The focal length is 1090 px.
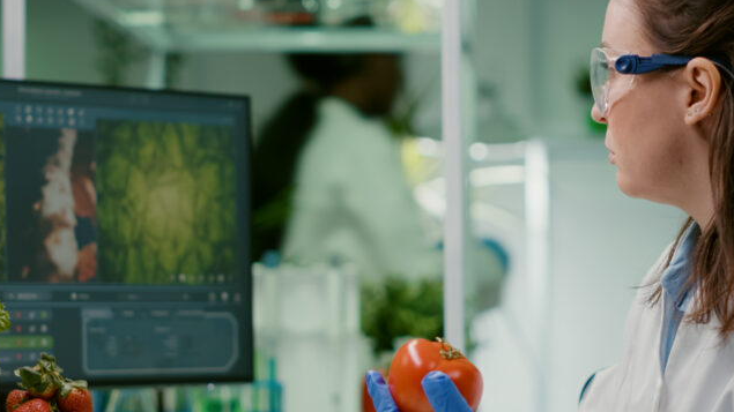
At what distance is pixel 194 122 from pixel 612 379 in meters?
0.80

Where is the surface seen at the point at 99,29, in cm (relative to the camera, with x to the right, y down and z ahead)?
(-60, -40, 251)

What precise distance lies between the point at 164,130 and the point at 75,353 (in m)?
0.40

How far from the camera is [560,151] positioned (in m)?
3.81

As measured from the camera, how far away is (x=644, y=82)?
1393 millimetres

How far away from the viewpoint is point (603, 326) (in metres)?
3.81

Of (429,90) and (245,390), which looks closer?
(245,390)

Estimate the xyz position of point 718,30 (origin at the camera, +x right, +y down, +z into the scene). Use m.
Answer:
(0.43, -0.21, 1.32)

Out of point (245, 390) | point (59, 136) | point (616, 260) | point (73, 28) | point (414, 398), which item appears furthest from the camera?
point (616, 260)

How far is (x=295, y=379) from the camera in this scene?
2.15m

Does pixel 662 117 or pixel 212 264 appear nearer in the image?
pixel 662 117

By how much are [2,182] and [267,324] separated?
644mm

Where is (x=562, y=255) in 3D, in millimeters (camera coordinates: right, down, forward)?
(692, 176, 3853)

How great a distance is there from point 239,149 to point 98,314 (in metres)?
0.37

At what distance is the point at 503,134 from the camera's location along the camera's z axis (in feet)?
13.0

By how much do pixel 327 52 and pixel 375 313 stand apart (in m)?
0.87

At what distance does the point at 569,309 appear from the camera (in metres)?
3.84

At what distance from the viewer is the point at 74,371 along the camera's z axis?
169 cm

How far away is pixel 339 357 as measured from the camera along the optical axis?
7.16 feet

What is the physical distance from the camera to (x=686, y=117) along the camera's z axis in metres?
1.37

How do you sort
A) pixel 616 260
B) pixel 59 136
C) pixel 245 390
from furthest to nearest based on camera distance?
pixel 616 260 → pixel 245 390 → pixel 59 136

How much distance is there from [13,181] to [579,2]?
270cm

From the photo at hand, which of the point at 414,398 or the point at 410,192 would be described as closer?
the point at 414,398
